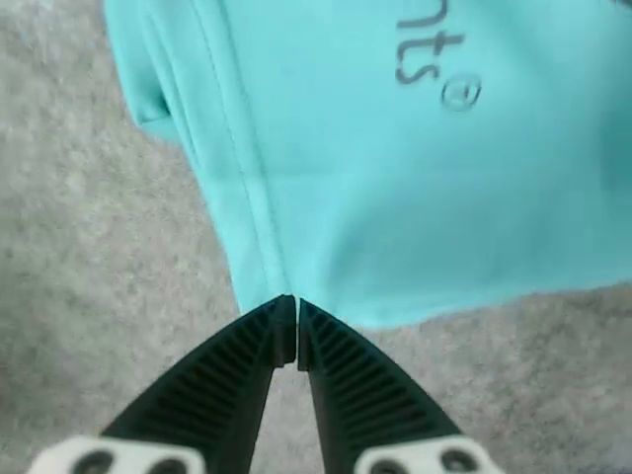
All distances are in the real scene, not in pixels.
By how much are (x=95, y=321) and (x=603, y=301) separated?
0.215 meters

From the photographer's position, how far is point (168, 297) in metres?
0.188

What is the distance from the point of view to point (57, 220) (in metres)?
0.173

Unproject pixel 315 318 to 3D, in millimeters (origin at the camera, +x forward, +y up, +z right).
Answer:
(121, -22, -3)

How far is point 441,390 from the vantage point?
0.208 m

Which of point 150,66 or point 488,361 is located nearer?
point 150,66

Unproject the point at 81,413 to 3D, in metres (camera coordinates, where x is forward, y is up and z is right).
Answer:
(0.220, -0.087, -0.120)

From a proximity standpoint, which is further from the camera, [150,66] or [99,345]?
[99,345]

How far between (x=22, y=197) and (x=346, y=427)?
15.5 cm

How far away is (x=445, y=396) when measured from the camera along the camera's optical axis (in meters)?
0.209

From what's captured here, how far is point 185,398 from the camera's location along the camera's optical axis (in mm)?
89

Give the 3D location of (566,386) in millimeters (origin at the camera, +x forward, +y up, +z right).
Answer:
(204, -68, 110)

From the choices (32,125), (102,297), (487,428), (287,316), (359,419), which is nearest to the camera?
(359,419)

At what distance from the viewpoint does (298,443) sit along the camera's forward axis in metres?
0.224

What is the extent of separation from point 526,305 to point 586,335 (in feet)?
0.104

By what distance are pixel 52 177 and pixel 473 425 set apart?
0.698 feet

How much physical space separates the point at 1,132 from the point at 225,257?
9.0 cm

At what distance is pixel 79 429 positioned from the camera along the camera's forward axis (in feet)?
0.737

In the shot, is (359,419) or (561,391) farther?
(561,391)

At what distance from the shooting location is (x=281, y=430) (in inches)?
8.68

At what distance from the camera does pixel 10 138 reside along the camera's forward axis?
0.160 metres

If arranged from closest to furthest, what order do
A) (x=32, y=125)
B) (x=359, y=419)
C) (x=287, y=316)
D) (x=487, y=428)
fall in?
(x=359, y=419), (x=287, y=316), (x=32, y=125), (x=487, y=428)

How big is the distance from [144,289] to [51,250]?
39 millimetres
